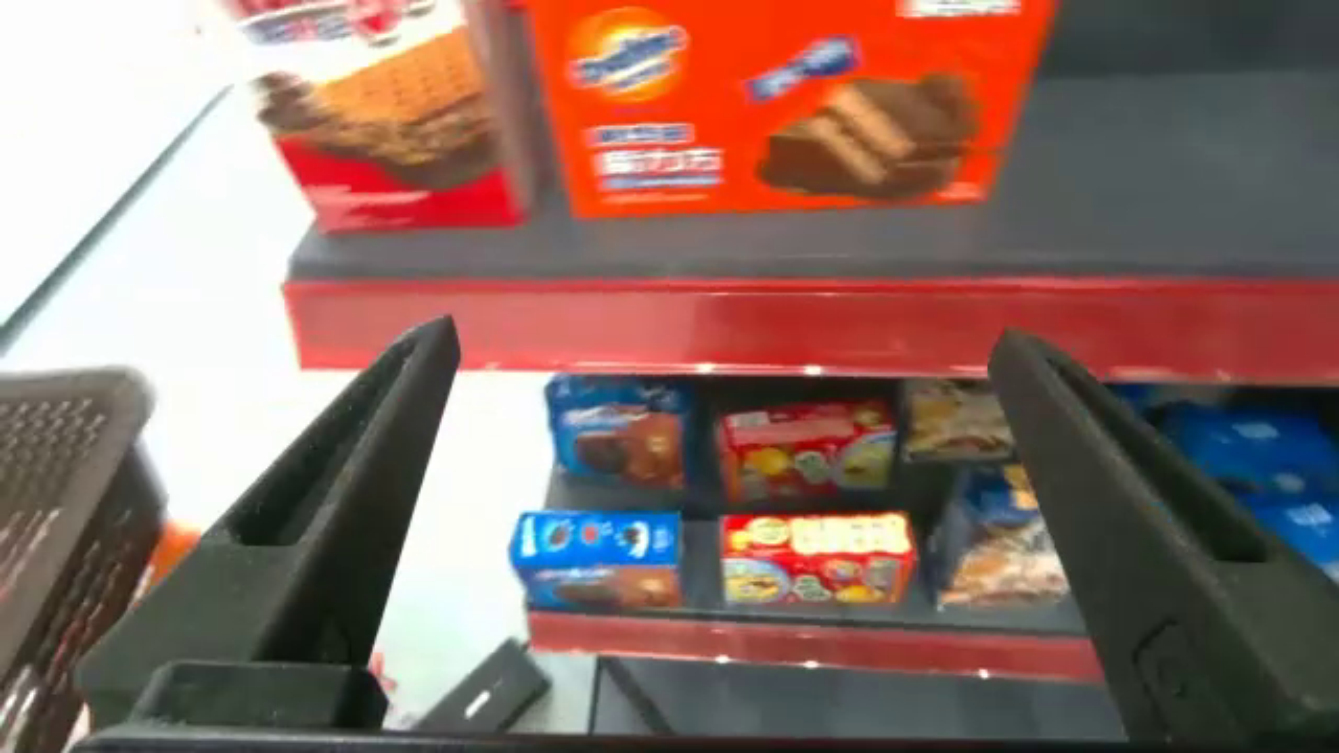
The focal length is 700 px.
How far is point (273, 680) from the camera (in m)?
0.065
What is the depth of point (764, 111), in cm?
24.7
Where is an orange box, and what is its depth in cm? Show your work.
Position in the image: (785, 105)
Opposite edges: (549, 109), (1017, 109)
Span in the image = 1017 − 549 = 468 px
Physical span ≈ 16.7 cm
Depth = focal length × physical span / span in the image = 700 × 16.7 / 468 = 25.0 cm
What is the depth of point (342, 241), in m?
0.297
